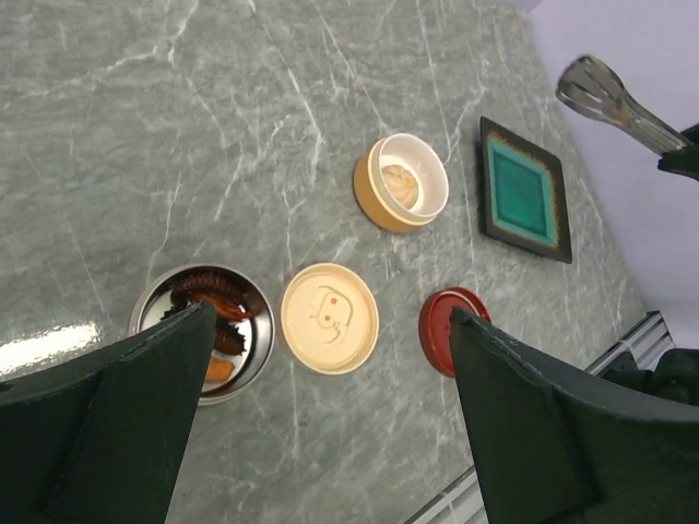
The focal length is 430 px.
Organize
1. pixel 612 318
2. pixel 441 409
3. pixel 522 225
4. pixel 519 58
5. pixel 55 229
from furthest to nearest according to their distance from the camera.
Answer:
pixel 519 58, pixel 612 318, pixel 522 225, pixel 441 409, pixel 55 229

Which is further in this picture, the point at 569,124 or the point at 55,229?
the point at 569,124

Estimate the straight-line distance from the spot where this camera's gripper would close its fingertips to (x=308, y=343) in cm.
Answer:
29.6

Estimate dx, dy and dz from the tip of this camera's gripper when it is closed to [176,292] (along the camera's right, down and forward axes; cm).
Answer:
(-14.0, 0.5, 21.2)

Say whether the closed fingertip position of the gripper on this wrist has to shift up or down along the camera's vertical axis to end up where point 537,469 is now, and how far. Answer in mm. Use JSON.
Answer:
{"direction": "down", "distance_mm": 21}

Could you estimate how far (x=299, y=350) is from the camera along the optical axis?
0.428 metres

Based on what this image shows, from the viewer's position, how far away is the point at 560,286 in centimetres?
71.9

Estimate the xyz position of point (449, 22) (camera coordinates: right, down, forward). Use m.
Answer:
(0.179, -0.427, 0.747)

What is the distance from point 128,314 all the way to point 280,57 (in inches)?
13.96

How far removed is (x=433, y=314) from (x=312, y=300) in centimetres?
16.5

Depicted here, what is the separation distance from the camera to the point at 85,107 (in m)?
0.388

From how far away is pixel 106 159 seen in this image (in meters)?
0.386

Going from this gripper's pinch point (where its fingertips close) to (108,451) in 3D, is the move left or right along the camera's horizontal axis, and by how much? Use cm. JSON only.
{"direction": "left", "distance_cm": 4.3}

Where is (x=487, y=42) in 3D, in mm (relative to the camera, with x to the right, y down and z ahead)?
(264, -421, 801)

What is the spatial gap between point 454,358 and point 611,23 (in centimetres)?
98.2

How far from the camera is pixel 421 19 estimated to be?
27.72 inches

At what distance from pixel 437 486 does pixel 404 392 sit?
112mm

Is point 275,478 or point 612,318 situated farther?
point 612,318

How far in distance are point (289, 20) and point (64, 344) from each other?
459 millimetres

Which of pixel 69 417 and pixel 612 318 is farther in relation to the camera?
pixel 612 318

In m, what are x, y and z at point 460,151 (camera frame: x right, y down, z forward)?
(0.175, -0.177, 0.666)

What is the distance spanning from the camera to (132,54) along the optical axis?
1.393 feet

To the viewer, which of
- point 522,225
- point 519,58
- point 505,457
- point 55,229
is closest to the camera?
point 505,457

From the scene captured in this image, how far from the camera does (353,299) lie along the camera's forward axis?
0.478m

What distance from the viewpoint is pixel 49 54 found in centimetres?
38.3

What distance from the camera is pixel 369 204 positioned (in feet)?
1.666

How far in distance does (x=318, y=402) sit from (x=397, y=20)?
1.915 feet
